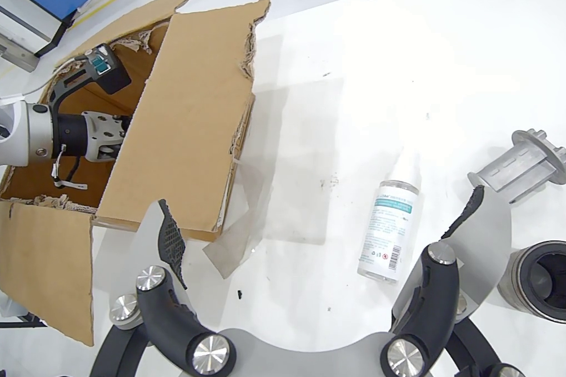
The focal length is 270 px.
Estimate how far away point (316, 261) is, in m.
0.300
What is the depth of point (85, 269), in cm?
21.5
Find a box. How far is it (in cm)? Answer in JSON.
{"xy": [189, 93], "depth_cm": 24.2}
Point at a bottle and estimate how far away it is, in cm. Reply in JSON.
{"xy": [386, 244], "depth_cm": 24.2}
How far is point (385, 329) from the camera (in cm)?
25.0
